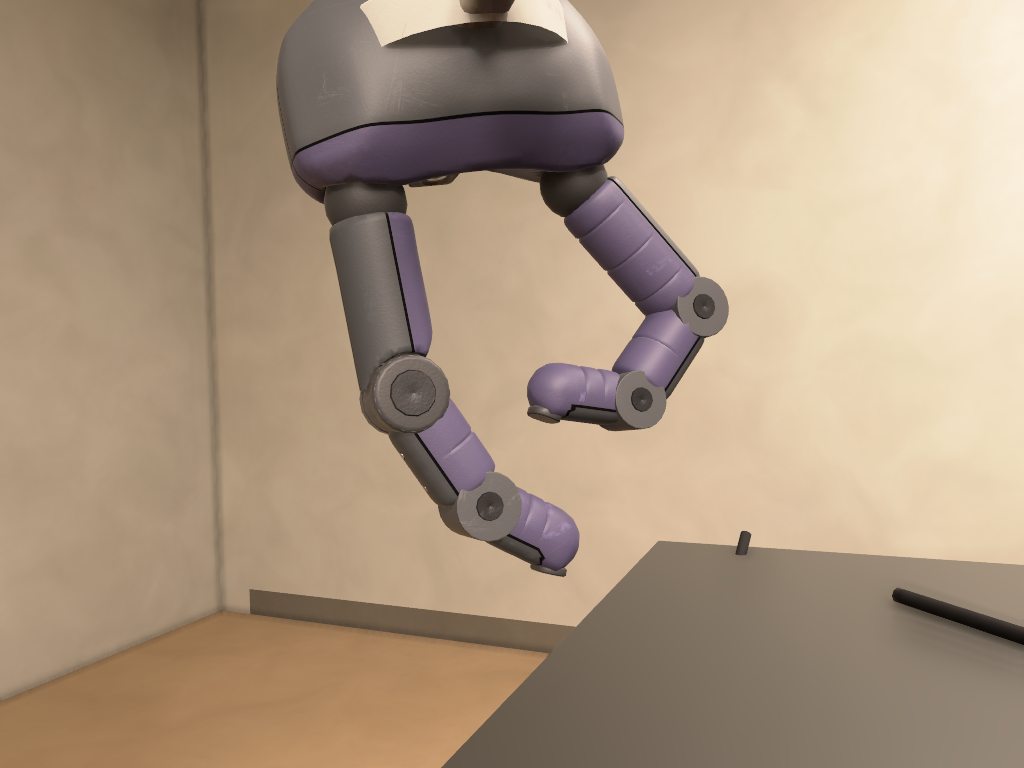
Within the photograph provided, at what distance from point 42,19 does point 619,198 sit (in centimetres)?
351.1

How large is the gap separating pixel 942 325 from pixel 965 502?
0.576 meters

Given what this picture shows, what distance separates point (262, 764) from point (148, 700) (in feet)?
2.357

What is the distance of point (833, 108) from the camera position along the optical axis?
2.581 meters

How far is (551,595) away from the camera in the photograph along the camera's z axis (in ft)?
9.959

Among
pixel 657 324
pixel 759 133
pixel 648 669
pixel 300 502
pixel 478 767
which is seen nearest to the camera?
pixel 657 324

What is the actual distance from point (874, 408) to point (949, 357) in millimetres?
276

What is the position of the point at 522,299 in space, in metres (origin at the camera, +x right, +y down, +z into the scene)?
(0.042, -0.336, 3.042)

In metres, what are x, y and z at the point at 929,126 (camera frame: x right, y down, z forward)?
(1.350, -0.832, 2.473)

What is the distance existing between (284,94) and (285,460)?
11.516 feet

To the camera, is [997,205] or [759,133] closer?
[997,205]

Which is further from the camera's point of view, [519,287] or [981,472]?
[519,287]

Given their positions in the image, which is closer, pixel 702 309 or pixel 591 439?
pixel 702 309

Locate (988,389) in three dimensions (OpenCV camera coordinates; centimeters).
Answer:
(151.6, 1.7, 243.3)

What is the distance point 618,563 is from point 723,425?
0.665 m

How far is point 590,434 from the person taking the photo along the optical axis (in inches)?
116.17

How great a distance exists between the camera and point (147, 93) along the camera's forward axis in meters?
3.348

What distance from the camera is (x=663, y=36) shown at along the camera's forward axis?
2793 millimetres

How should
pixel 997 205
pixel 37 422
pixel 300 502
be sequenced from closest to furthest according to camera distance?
pixel 997 205 → pixel 37 422 → pixel 300 502

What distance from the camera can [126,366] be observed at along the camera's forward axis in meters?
3.230

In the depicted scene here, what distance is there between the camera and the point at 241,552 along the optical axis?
3.644 meters

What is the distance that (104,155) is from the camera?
314.6 cm

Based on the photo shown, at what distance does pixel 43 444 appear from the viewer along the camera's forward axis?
288.7cm
